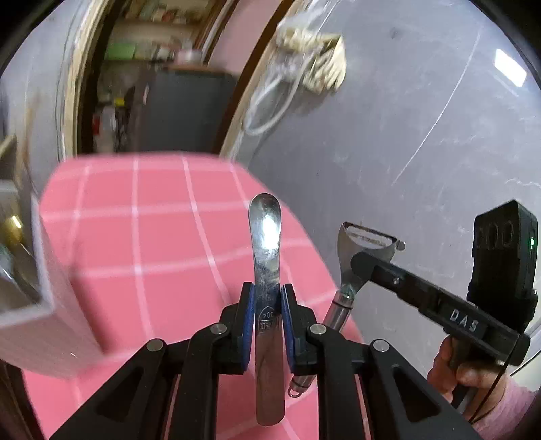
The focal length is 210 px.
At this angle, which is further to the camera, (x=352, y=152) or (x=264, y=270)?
(x=352, y=152)

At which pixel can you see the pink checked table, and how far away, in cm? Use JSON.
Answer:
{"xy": [135, 237], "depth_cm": 25.3}

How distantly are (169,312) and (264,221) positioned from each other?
0.540ft

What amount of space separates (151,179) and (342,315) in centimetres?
36.1

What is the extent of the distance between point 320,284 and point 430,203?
44.4cm

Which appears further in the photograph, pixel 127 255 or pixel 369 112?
pixel 369 112

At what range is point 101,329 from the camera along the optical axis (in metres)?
0.15

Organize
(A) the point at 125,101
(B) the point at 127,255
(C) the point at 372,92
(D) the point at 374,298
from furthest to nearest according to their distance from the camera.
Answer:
(A) the point at 125,101
(D) the point at 374,298
(C) the point at 372,92
(B) the point at 127,255

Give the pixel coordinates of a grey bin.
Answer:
[37,298]

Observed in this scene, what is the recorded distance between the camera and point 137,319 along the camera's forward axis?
18.4cm

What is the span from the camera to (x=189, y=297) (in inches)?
9.20

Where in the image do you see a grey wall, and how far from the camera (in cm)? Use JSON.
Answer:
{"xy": [406, 135], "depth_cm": 47.0}

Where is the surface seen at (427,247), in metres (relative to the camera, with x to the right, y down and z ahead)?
(0.482, 0.034, 0.489)

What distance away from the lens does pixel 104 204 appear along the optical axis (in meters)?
0.25

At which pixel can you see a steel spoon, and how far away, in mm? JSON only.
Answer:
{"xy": [265, 237], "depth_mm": 131}

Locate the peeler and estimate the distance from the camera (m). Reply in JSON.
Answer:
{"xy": [358, 248], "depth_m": 0.160}

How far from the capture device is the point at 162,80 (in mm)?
693

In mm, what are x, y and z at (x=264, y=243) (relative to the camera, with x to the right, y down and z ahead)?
(-2, 4, 130)

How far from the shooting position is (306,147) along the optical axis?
0.74m

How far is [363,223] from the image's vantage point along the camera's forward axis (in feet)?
2.11

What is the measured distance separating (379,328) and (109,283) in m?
0.80

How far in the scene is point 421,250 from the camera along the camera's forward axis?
50.7 centimetres
